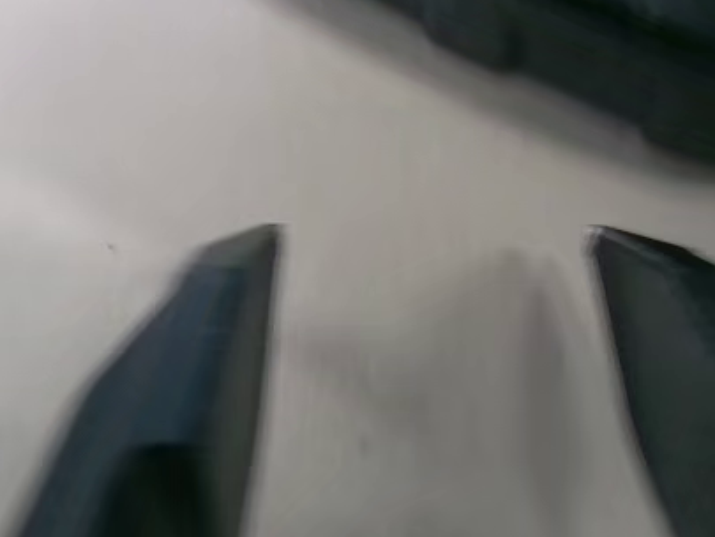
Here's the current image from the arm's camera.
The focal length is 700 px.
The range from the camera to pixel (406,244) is 12 centimetres.
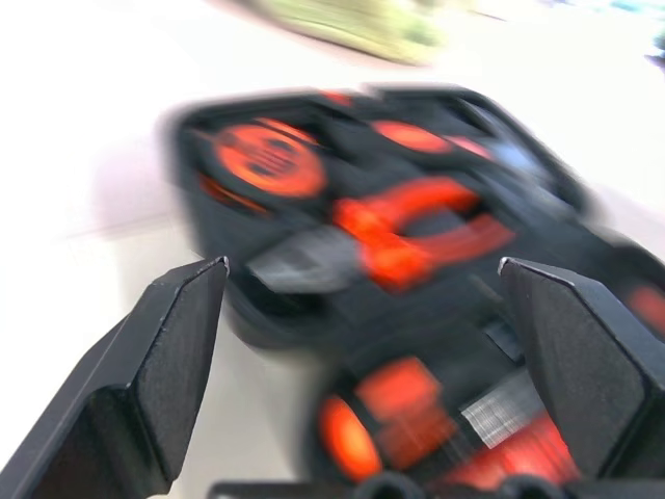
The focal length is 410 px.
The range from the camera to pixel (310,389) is 14 centimetres.
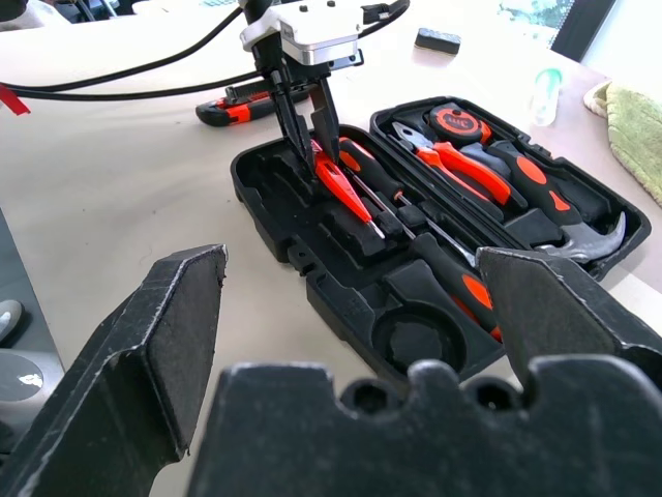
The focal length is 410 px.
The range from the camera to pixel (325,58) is 24 centimetres.
